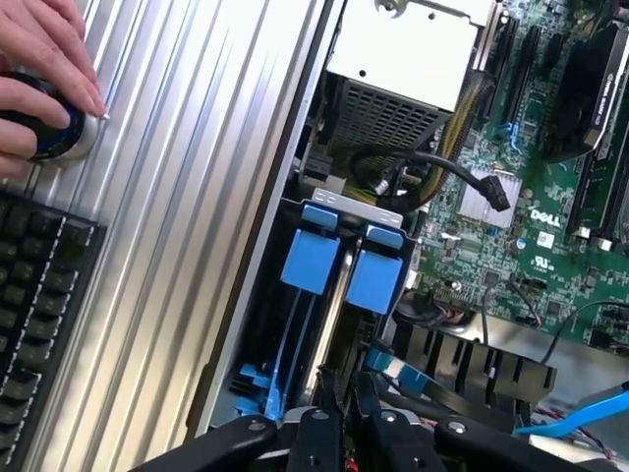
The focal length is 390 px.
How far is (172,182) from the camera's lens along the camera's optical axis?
334 millimetres

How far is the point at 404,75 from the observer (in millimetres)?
174

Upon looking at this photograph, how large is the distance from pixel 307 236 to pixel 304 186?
0.121 ft

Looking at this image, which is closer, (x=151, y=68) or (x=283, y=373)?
(x=283, y=373)

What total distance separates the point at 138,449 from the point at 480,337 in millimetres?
305

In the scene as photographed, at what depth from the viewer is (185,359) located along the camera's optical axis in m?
0.328

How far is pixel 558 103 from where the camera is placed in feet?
0.982

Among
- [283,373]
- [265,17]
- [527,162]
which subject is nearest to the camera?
[283,373]

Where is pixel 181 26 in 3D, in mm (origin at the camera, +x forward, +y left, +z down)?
(340, 118, -190)

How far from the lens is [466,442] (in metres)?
0.089

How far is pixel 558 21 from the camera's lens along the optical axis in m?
0.328

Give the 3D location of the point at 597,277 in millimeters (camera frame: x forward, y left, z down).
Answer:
(321, -238, 31)

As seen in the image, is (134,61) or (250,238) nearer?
(250,238)

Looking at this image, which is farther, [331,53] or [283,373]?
[283,373]

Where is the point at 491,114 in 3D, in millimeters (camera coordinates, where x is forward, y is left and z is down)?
(315, -146, -103)

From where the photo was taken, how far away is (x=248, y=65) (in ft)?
1.120

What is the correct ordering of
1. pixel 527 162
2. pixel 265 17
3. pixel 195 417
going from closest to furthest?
pixel 195 417, pixel 527 162, pixel 265 17

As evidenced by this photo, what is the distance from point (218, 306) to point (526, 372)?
23.5 centimetres

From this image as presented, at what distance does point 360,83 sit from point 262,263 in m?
0.092

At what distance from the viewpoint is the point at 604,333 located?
1.038 ft

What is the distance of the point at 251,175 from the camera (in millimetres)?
337

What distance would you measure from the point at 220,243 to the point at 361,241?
0.592 feet

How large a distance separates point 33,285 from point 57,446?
5.50 inches
